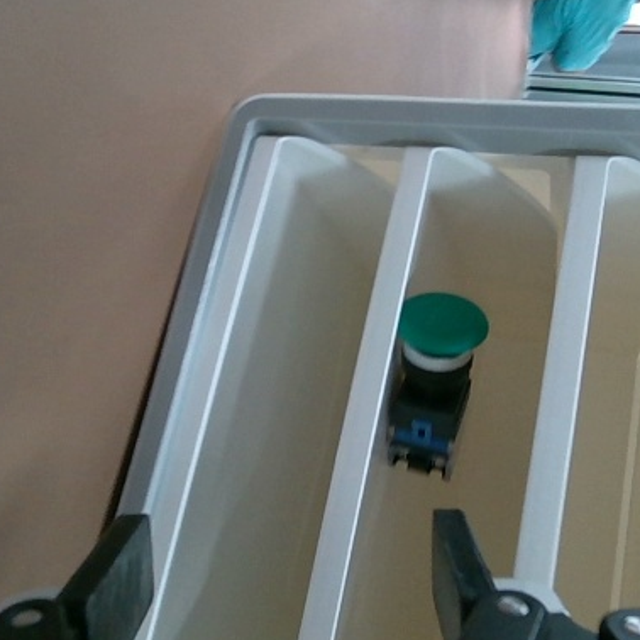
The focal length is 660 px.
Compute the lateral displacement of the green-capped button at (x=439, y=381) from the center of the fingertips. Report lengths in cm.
5.2cm to the right
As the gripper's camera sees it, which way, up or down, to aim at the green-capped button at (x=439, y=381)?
Up
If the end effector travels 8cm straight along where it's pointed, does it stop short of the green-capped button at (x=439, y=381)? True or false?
True
